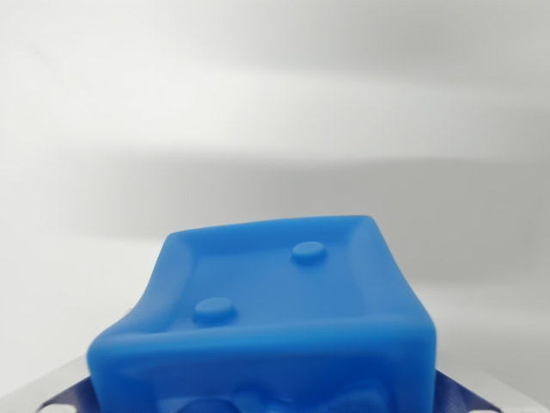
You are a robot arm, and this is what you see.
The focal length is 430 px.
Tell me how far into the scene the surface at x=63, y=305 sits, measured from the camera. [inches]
7.9in
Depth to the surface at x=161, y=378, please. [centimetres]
7.5cm
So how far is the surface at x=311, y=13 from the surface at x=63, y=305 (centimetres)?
16.6cm
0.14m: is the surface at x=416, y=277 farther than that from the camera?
yes
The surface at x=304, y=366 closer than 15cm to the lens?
yes
